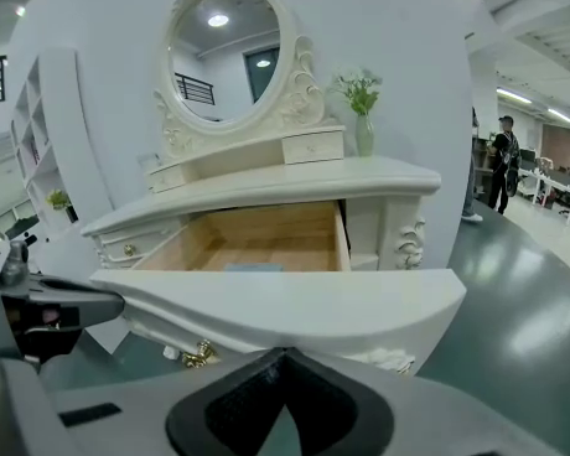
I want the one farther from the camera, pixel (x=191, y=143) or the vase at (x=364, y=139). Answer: pixel (x=191, y=143)
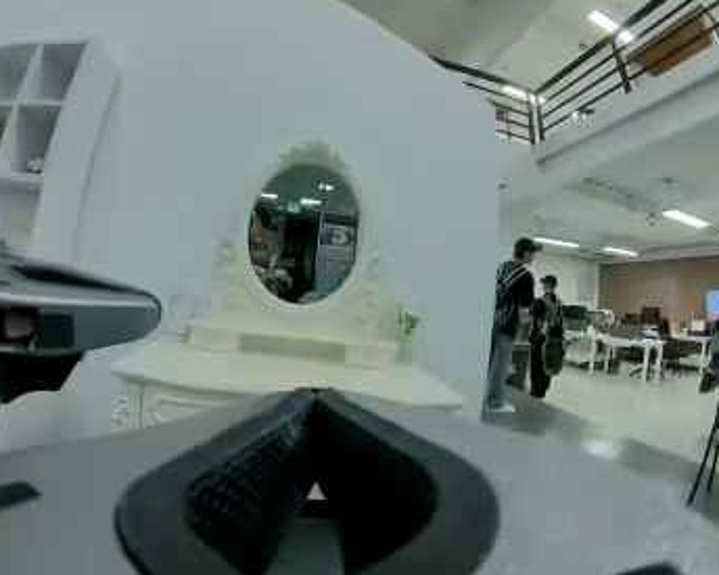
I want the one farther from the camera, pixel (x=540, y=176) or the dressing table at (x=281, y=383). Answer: pixel (x=540, y=176)
